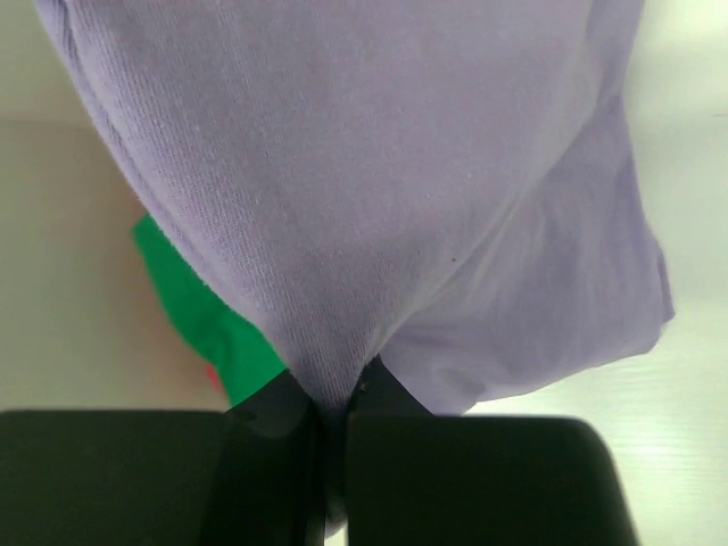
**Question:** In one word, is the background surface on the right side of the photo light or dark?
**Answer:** Light

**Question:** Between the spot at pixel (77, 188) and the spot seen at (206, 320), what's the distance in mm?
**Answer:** ~147 mm.

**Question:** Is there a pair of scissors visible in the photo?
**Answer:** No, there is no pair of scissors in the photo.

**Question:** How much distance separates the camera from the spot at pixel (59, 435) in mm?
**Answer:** ~32 mm.

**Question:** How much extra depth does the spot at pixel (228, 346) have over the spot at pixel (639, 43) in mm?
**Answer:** ~88 mm.

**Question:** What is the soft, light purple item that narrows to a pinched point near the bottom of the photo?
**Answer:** A piece of fabric

